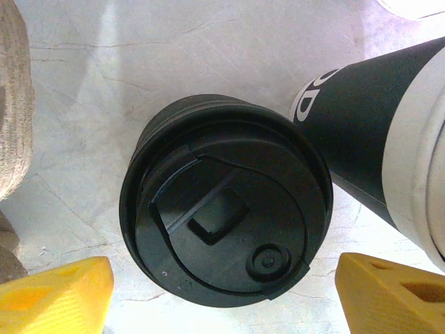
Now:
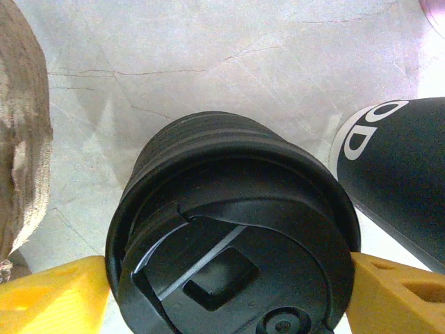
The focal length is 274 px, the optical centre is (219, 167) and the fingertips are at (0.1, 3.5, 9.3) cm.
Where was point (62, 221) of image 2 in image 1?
[43, 186]
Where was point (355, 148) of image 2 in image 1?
[304, 110]
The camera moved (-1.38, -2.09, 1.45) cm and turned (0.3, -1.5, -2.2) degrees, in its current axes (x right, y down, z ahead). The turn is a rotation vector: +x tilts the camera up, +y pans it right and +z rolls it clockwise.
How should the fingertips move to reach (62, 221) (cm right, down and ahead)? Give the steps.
Match in image 1: (43, 186)
Lens distortion: small
With the camera's turn undone = (43, 186) rotated by (-0.3, 1.5, 2.2) degrees = (52, 181)
Parallax in y = 181 - 221 = -40 px
Pixels from centre = 181 - 167 = 14 px
Depth = (focal length * move down - pixels from centre * move ahead) / parallax = (274 * (-2.09) - 14 * 1.45) / (-40) = (-572.66 - 20.3) / (-40) = -592.96 / (-40) = 14.8 cm
Right of the camera = (x - centre x) * depth / focal length = (62 - 219) * 14.8 / 274 = -8.5 cm
Down from the camera = (y - centre y) * depth / focal length = (221 - 167) * 14.8 / 274 = 2.9 cm
From the fingertips = (right, down, depth) - fingertips = (-8.5, 2.9, 14.8) - (0.1, 3.5, 9.3) = (-8.6, -0.6, 5.5) cm
Between the fingers? no
